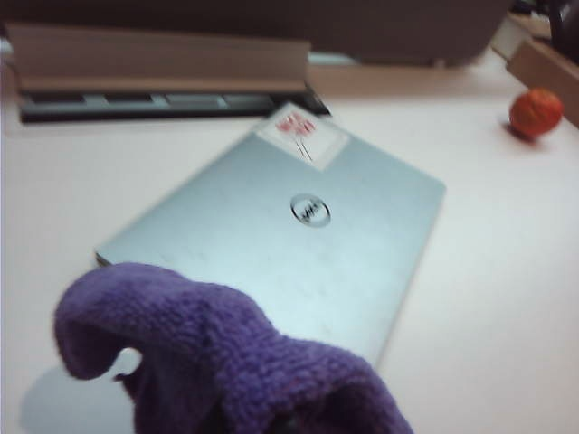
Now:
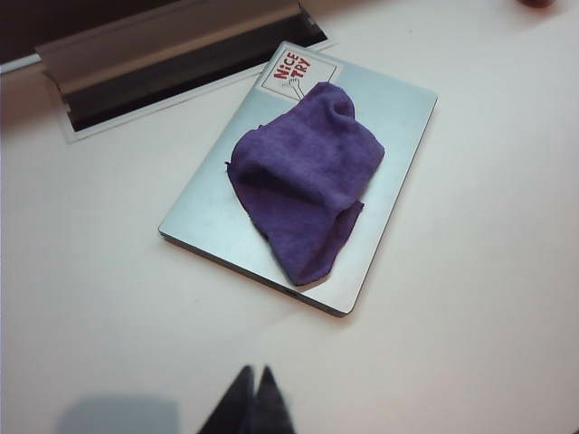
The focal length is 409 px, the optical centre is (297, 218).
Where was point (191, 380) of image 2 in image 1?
out of view
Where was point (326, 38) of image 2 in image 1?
[329, 113]
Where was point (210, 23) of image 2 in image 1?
[213, 71]
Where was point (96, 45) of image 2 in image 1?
[81, 48]
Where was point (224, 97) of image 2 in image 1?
[215, 136]
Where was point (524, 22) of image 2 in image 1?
[515, 149]
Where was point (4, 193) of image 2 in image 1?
out of view
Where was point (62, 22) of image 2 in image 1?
[52, 14]
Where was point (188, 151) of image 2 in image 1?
[159, 177]
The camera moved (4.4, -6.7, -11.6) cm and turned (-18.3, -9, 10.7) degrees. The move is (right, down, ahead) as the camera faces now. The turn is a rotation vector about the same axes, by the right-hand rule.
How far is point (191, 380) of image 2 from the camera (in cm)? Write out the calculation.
Same point in image 1: out of view, so can't triangulate
Estimated depth ≈ 40.2 cm
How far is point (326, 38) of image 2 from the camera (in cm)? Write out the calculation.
Same point in image 1: (329, 113)
Lens distortion: small
Without the rotation = (329, 113) rotated by (18.3, 9, -10.7) degrees = (368, -61)
Parallax in y = -61 − 38 = -99 px
Pixels from centre = -61 − 218 = -279 px
Depth = (focal length × move down − pixels from centre × move ahead) / parallax = (409 × (-6.7) − (-279) × (-11.6)) / (-99) = (-2740.3 − 3236.4) / (-99) = -5976.7 / (-99) = 60.4 cm
